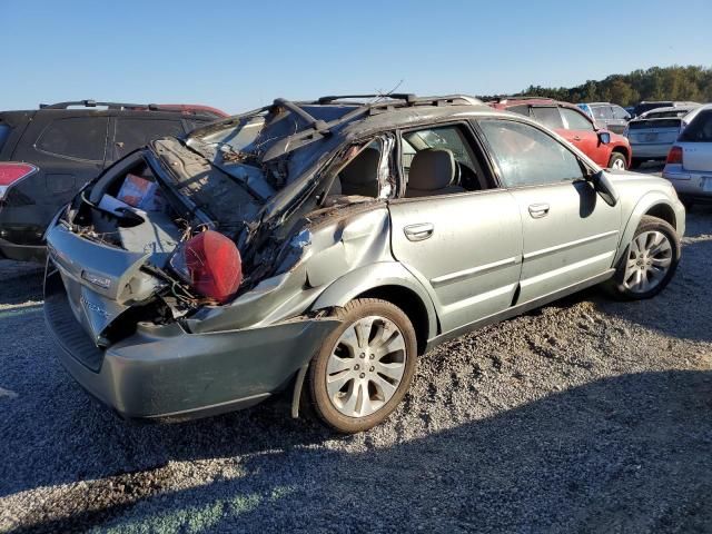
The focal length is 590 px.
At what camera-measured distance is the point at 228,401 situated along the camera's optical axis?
2799 mm

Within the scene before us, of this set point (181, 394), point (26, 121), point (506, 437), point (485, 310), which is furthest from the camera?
point (26, 121)

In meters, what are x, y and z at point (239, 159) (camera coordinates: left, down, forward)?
(0.77, -0.71, 3.90)

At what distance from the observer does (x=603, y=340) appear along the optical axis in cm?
431

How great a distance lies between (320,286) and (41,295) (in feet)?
14.1

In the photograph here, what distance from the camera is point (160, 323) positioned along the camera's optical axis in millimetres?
2664

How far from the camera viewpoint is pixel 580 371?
3883 millimetres

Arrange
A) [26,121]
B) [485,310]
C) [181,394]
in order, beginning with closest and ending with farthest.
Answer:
[181,394]
[485,310]
[26,121]

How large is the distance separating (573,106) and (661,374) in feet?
28.9

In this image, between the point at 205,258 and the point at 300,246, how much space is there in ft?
1.50

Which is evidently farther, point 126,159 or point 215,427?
point 126,159

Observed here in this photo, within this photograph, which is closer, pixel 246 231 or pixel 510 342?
pixel 246 231

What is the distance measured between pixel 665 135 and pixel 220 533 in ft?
45.8

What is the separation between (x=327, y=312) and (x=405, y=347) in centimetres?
60

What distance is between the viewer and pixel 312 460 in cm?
304

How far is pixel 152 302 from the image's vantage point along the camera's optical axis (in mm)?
2709

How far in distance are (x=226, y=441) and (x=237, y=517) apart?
70 cm

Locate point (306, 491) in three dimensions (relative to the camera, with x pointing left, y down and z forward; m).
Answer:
(0.23, 1.06, 2.79)

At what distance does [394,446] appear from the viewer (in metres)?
3.14

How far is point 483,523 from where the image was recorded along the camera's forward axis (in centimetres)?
253

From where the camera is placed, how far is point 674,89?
49000 mm

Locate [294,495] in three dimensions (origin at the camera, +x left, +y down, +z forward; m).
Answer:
(0.29, 1.07, 2.76)

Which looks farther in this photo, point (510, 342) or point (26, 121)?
point (26, 121)
